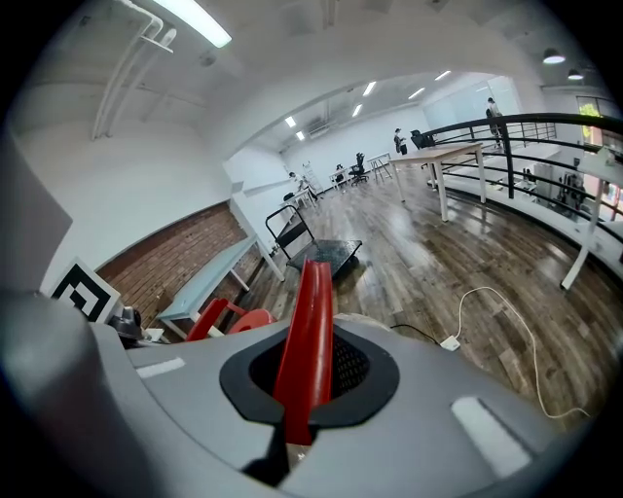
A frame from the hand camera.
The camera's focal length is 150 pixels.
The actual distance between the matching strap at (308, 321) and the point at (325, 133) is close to 8.0 m.
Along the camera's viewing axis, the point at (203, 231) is 1.8 m out.
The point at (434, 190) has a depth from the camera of 2.0 m.
